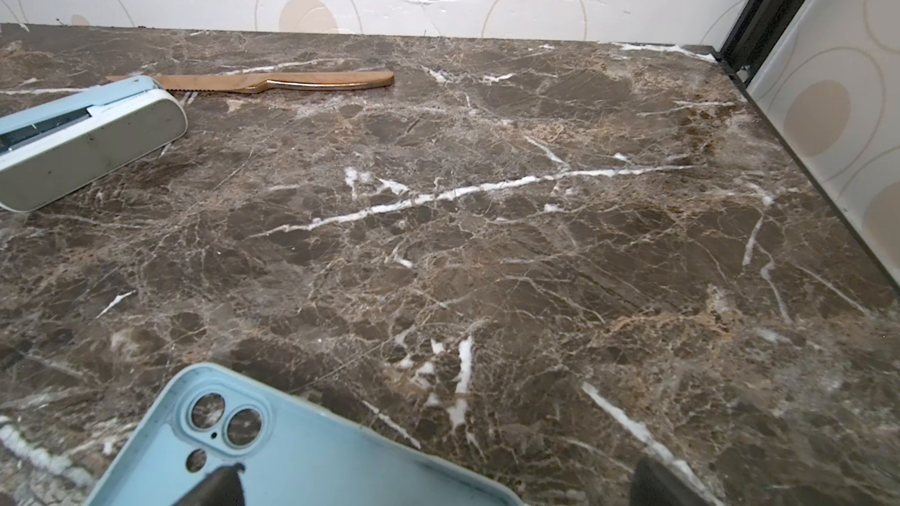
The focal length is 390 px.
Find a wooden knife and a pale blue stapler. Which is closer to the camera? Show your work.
Wooden knife: at (277, 82), depth ≈ 29.7 cm
Pale blue stapler: at (75, 143), depth ≈ 22.1 cm
Comparison: 22.1 < 29.7
Answer: pale blue stapler
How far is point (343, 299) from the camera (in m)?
0.20
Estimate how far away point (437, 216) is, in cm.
22.9
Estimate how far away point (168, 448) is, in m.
0.15
